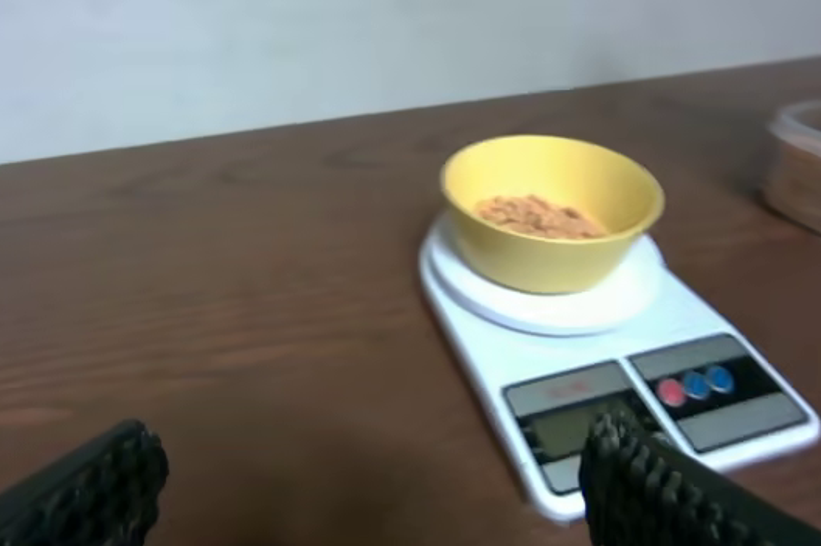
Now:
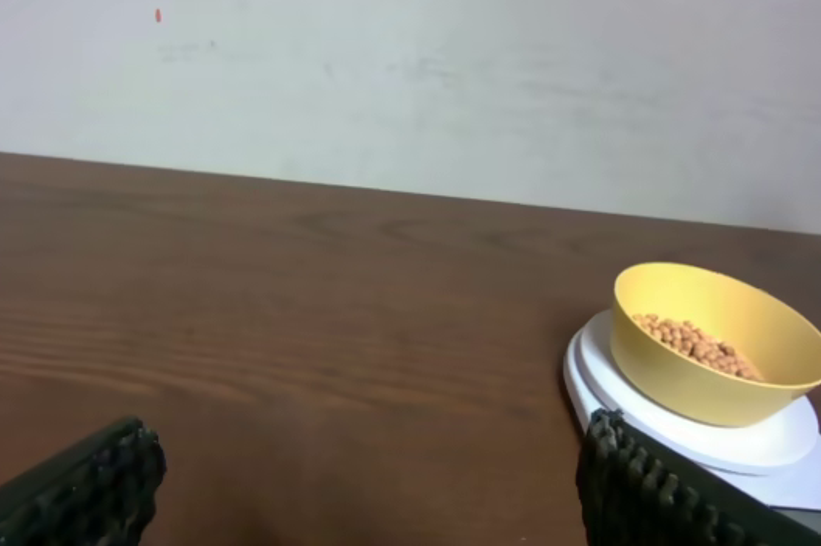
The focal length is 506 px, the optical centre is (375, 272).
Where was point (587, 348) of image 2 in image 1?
[437, 250]
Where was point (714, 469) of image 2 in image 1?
[573, 337]
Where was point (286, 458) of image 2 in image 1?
hidden
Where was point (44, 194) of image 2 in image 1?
out of view
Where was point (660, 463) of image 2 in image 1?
on the gripper
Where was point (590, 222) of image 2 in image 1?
[438, 117]
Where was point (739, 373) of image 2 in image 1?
[585, 233]
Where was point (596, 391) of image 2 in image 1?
[452, 293]
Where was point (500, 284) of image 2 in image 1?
[350, 205]
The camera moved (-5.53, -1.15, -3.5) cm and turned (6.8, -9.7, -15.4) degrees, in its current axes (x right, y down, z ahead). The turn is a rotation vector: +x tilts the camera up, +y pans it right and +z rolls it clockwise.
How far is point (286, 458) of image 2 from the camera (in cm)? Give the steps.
Match in image 1: hidden, so can't triangulate
Estimated depth ~ 27.9 cm
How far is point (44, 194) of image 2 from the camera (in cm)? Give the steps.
Match in image 1: out of view, so can't triangulate
Estimated depth ~ 50.2 cm
